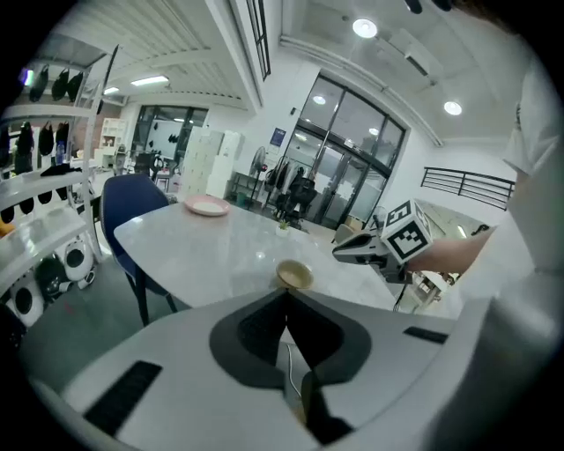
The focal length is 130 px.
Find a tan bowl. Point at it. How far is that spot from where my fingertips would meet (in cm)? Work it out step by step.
Where the fingertips would meet: pixel (294, 286), depth ≈ 11.0 cm
Tan bowl: pixel (293, 273), depth ≈ 43.2 cm
Forward = object depth − fingertip depth = 43.2 − 11.0 = 32.2 cm
Right of the fingertips ≈ 1.9 cm
Down from the fingertips ≈ 10.9 cm
Total distance = √(forward² + right² + down²) = √(32.2² + 1.9² + 10.9²) = 34.0 cm
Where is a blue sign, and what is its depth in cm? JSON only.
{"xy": [278, 134], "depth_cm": 314.8}
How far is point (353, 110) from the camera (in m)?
3.127
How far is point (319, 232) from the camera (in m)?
3.563
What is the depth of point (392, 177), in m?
3.686
